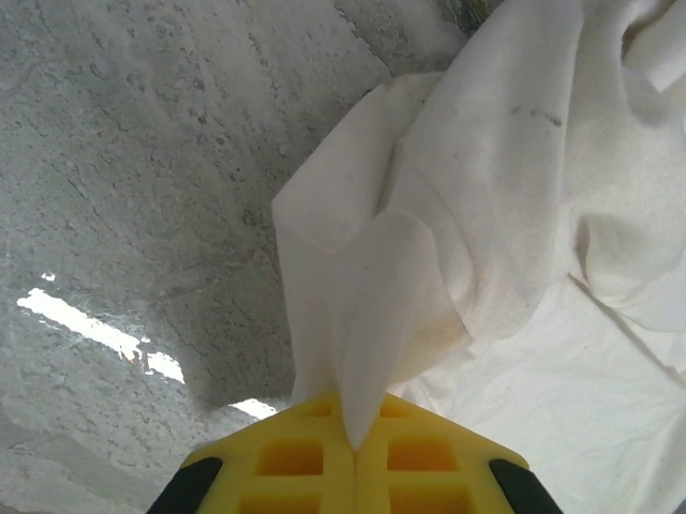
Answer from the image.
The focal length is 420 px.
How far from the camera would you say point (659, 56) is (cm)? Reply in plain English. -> About 14.8 cm from the camera.
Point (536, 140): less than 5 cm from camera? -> Nope
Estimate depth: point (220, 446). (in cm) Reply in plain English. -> I'd estimate 6.7 cm.
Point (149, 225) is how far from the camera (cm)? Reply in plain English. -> Approximately 13.4 cm.
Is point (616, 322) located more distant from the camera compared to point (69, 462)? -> Yep
